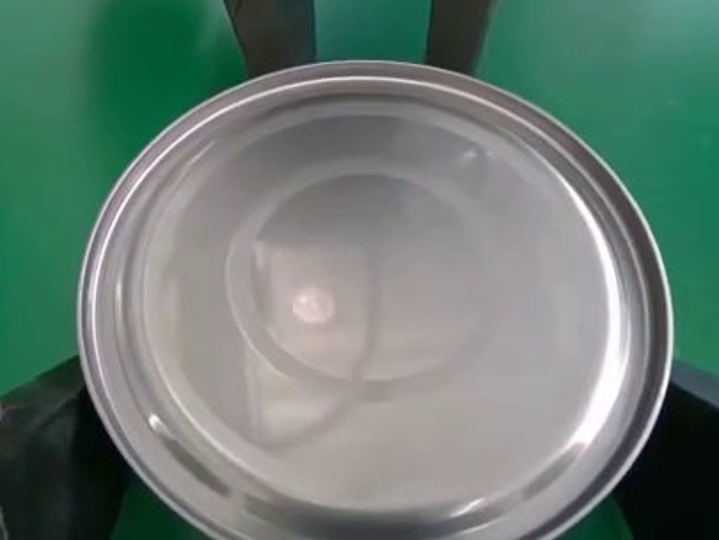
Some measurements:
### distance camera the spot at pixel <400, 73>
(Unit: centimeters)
It's 9.1 centimeters away.

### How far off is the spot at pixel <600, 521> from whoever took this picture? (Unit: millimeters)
Approximately 101 millimeters.

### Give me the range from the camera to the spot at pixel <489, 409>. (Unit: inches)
The spot at pixel <489, 409> sits about 3.2 inches away.

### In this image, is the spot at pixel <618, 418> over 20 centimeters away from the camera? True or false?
false

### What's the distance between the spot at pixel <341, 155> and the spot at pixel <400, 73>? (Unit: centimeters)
Estimated: 1.6 centimeters.

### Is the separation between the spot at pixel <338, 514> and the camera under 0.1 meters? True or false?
true

